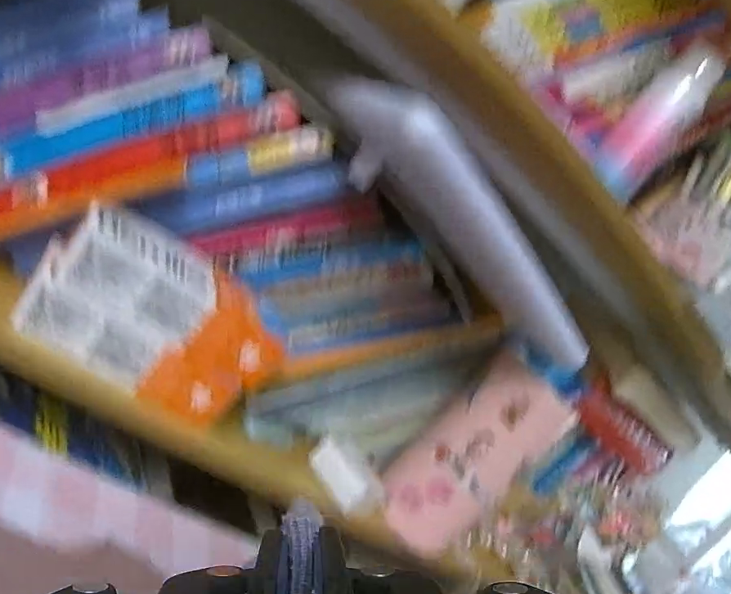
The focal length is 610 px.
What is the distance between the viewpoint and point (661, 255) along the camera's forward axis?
45.0 cm

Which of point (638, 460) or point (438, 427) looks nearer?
point (438, 427)

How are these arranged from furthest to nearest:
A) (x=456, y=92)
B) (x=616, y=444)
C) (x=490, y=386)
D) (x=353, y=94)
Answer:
(x=616, y=444) > (x=490, y=386) > (x=456, y=92) > (x=353, y=94)

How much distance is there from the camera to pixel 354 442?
1.593ft

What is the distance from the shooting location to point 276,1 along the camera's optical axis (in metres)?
0.394

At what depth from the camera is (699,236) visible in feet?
1.419

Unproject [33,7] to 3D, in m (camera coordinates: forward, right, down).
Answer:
(0.308, -0.196, -0.189)

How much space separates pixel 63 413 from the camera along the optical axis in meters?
0.370

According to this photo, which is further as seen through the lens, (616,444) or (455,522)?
(616,444)

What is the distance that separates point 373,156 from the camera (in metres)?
0.351

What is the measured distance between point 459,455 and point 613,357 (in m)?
0.228

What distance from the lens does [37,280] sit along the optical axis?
31.7 centimetres

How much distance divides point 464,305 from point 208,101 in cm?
24.3

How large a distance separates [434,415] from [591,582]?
26.5 centimetres

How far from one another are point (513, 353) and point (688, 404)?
29.9 centimetres

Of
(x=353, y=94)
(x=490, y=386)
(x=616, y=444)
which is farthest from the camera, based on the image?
(x=616, y=444)

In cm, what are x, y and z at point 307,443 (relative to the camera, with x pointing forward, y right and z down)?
(46.4, -4.4, 11.4)

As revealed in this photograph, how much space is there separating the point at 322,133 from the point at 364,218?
0.068 metres

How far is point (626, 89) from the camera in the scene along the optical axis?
0.422m

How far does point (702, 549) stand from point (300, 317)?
22.26 inches

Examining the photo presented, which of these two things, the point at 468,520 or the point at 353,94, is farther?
the point at 468,520

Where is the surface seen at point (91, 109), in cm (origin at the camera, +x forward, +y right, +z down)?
(34.2, -16.6, -12.3)

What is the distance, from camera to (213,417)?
15.56 inches
